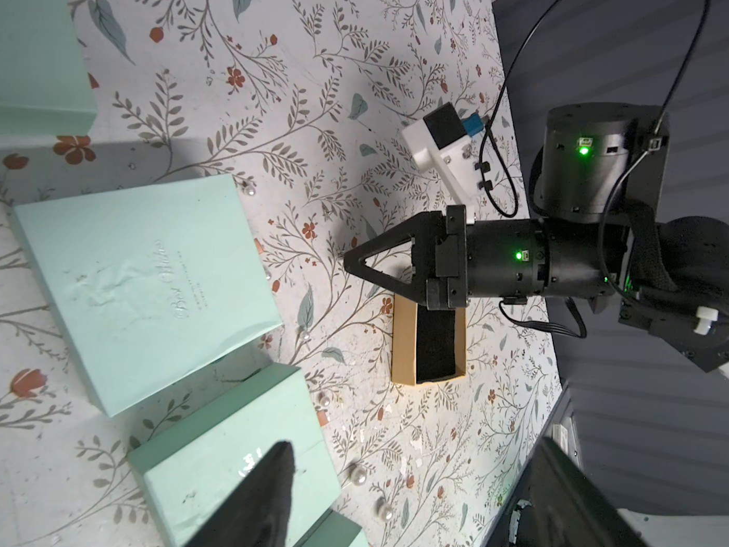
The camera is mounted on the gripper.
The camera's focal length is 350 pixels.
What is the depth value of point (x=54, y=112)?
(A) 17.2 centimetres
(B) 82.8 centimetres
(C) 37.7 centimetres
A
Please compute the straight-line distance between point (x=592, y=189) and the mint-green box lid near (x=144, y=293).
(A) 11.5 centimetres
(B) 24.8 centimetres
B
Looking at this photo, what's the depth of the mint-green box lid near (x=144, y=293)?
(A) 18.7 centimetres
(B) 9.7 centimetres
A
Estimate, in the real 3D scene, the distance from point (x=272, y=529) to point (x=192, y=291).
(A) 14.1 centimetres
(B) 28.4 centimetres
A
Quick one: depth of point (x=110, y=165)?
(A) 21.2 centimetres
(B) 124.5 centimetres
(C) 69.0 centimetres
(D) 38.3 centimetres
A
